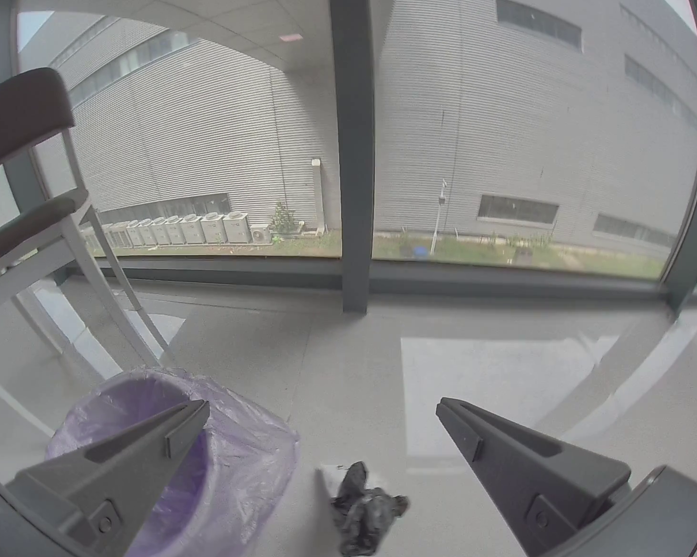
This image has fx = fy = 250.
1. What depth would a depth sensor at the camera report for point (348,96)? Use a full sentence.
From the lens, point (348,96) is about 37.3 cm away.
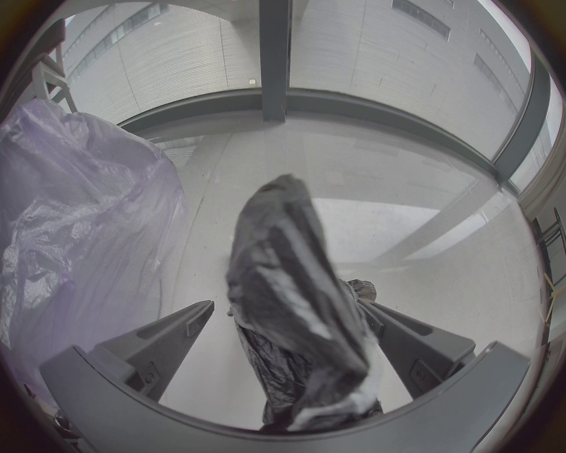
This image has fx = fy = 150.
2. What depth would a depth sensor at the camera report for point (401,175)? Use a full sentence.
From the lens, point (401,175) is about 29.8 cm away.
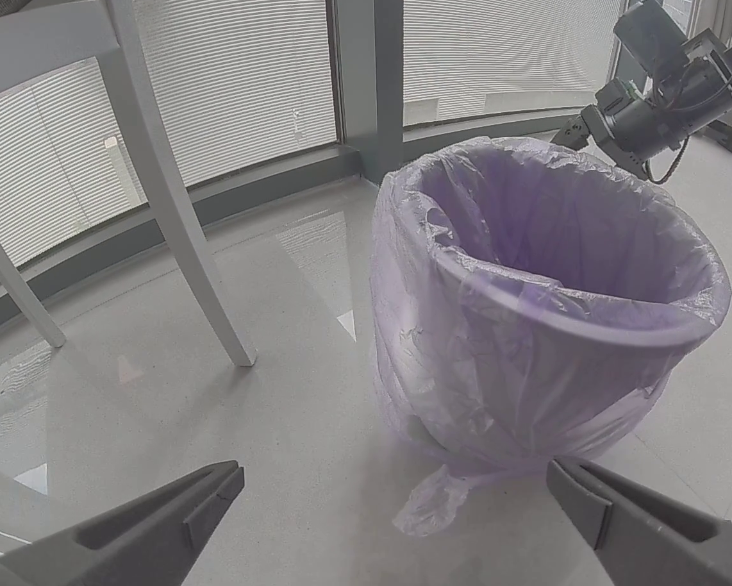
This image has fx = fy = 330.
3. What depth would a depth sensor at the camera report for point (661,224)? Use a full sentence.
From the lens, point (661,224) is about 20.0 cm away.
